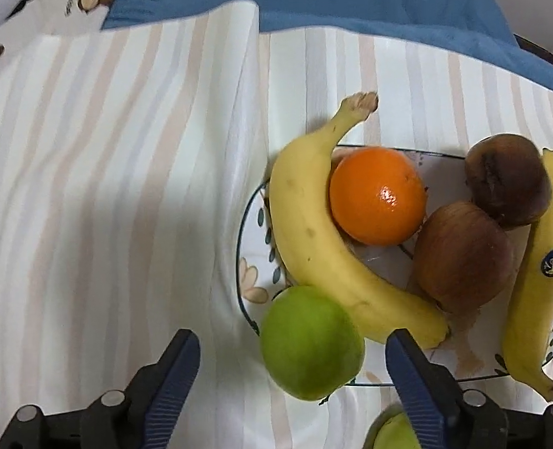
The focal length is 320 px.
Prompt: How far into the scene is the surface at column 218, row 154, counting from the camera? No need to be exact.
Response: The depth is 19 cm.

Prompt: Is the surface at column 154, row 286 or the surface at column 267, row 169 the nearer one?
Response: Closer: the surface at column 154, row 286

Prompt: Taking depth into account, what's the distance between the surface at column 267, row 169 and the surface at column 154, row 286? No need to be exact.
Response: About 10 cm apart.

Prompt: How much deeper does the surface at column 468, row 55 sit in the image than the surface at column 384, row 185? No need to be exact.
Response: The surface at column 468, row 55 sits 5 cm further back.

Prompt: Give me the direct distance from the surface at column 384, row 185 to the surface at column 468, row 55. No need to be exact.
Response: It's about 18 cm.

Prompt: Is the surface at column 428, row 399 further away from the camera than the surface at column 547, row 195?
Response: no

